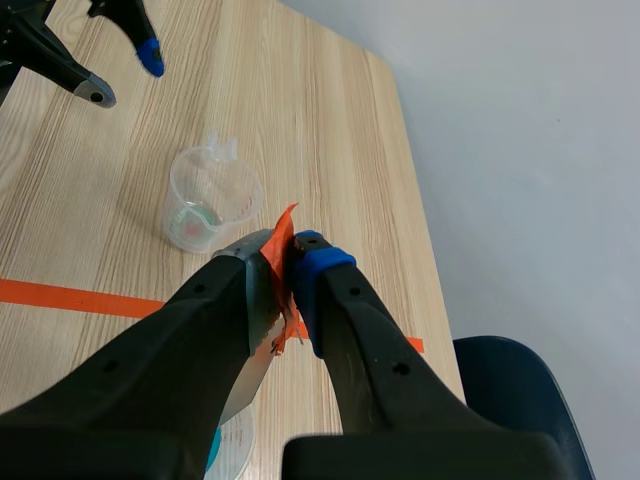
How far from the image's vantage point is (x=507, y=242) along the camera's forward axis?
39.93 inches

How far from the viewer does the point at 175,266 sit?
419 mm

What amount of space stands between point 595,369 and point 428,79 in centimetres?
94.0

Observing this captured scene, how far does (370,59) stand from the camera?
867 millimetres

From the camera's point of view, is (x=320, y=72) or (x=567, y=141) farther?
(x=567, y=141)

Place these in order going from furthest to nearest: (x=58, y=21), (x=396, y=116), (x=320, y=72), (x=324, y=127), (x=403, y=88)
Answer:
(x=403, y=88), (x=396, y=116), (x=320, y=72), (x=324, y=127), (x=58, y=21)

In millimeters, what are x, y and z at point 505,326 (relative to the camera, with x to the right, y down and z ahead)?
(544, 270, 1179)

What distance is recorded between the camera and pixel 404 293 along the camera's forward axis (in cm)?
58.0

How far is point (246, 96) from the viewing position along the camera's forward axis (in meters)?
0.604

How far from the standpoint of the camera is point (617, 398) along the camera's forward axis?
1.123 metres

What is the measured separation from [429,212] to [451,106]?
0.979ft

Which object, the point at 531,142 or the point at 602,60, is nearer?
the point at 602,60

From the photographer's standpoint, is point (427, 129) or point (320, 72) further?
point (427, 129)

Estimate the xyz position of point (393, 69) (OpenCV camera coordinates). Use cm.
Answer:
(15.7, -39.1, 90.6)

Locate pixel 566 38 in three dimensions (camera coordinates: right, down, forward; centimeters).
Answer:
(44.7, -37.0, 71.7)

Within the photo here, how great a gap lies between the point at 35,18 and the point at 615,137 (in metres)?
0.923

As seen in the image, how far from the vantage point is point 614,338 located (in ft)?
3.344

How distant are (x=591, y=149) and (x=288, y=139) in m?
0.636

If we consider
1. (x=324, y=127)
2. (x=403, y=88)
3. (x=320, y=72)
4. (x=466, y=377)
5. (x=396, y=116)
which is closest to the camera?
(x=466, y=377)

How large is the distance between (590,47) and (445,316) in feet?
1.859

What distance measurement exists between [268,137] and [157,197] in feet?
0.673

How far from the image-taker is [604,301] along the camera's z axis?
0.975 meters

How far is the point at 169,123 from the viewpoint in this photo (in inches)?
19.87
